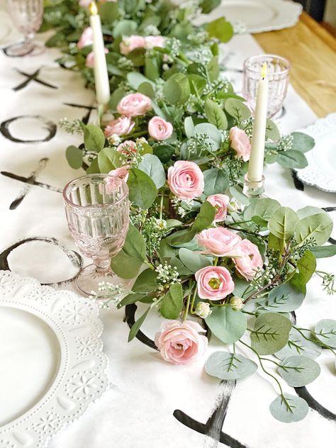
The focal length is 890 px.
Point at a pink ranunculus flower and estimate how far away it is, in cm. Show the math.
Pixel: (181, 342)
Edge pixels: (155, 339), (207, 344)
Size in pixels = sqrt((207 - 155)**2 + (344 - 339)**2) = 52 px
Actual size ~ 6.4 cm
Depth = focal length * actual size / size in pixels = 890 * 6.4 / 52 = 109.5 cm
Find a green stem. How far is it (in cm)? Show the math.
Pixel: (264, 368)
Edge pixels: (239, 339), (285, 398)
Size in pixels = sqrt((285 - 239)**2 + (398 - 339)**2) = 75 px
Actual size ~ 9.1 cm
Depth = focal length * actual size / size in pixels = 890 * 9.1 / 75 = 108.0 cm
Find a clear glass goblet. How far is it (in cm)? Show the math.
Pixel: (97, 224)
Edge pixels: (97, 174), (97, 292)
Size in pixels = 292 - 174 = 118 px
Actual size ~ 15.8 cm
Depth = focal length * actual size / size in pixels = 890 * 15.8 / 118 = 119.2 cm
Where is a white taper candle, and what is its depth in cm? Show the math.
Pixel: (259, 129)
Edge pixels: (254, 181), (265, 62)
Size in pixels = sqrt((265 - 254)**2 + (181 - 62)**2) = 120 px
Actual size ~ 16.5 cm
Depth = focal length * actual size / size in pixels = 890 * 16.5 / 120 = 122.4 cm
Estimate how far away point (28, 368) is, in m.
1.102
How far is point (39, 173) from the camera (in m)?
1.527
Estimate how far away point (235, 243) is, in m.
1.115
